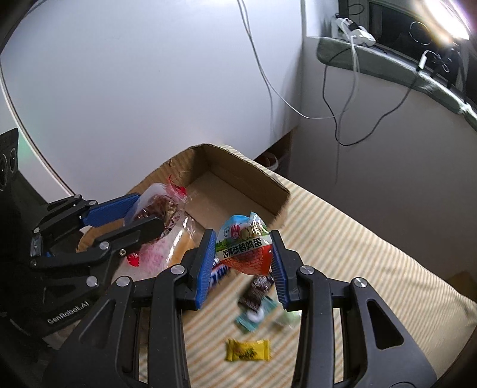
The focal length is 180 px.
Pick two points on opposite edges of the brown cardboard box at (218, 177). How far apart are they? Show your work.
Actual span: about 10.5 cm
Opposite edges: (198, 222), (230, 153)
Span in pixels = sqrt((230 - 198)^2 + (222 - 153)^2) = 76 px
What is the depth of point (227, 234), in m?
0.116
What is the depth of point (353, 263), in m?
0.187
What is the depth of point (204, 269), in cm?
8.1
